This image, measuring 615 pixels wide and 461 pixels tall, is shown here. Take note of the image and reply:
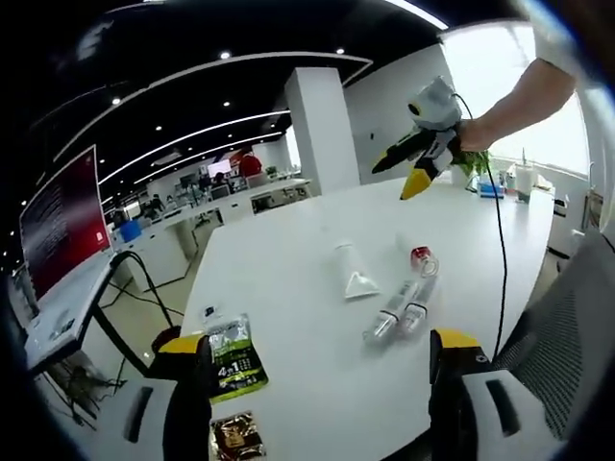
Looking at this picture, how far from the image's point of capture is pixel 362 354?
208mm

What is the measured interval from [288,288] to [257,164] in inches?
162.07

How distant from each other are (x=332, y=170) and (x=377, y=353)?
2855 mm

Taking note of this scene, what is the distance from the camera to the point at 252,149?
5098mm

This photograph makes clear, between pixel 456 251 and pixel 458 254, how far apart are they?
18 millimetres

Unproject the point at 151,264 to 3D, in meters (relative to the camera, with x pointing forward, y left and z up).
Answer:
(2.027, 2.200, -0.298)

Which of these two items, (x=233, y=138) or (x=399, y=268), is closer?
(x=399, y=268)

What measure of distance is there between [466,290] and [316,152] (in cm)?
273.3

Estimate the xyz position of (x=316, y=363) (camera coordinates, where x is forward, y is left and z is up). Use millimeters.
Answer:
(209, 0, -143)

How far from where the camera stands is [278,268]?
1.475ft

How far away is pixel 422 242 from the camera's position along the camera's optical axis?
0.429 meters

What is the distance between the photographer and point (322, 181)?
9.228 feet

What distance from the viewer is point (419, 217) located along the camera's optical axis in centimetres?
57.5

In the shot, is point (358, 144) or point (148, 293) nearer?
point (148, 293)

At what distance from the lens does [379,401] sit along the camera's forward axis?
0.147m

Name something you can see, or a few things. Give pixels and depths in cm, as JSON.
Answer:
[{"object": "white tube", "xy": [354, 272], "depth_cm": 37.7}, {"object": "red-capped bottle", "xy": [419, 259], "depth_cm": 34.1}]

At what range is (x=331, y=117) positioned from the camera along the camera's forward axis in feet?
8.224

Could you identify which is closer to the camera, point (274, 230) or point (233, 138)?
point (274, 230)
